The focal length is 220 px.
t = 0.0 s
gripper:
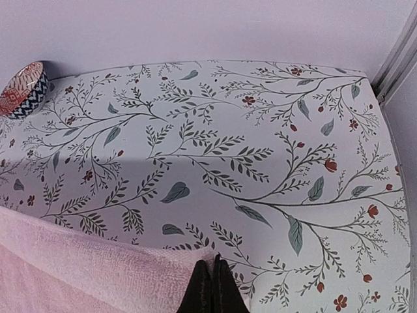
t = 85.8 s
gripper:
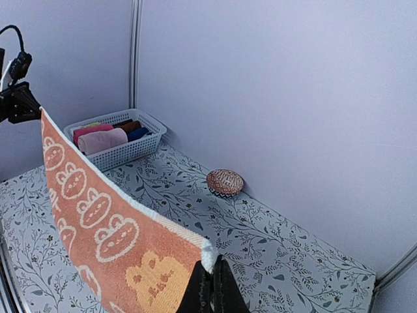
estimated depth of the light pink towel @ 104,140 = 66.5 cm
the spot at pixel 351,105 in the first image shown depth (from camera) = 25.7 cm
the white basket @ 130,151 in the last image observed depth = 74.1 cm
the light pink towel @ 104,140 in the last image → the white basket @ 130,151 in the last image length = 10.6 cm
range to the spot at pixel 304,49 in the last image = 45.5 cm
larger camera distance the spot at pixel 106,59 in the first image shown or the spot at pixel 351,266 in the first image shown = the spot at pixel 106,59 in the first image shown
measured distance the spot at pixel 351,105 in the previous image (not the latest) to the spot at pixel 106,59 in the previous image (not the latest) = 37.4 cm
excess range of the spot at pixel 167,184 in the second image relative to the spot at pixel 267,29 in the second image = 22.3 cm
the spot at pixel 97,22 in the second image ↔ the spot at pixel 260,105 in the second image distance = 67.9 cm
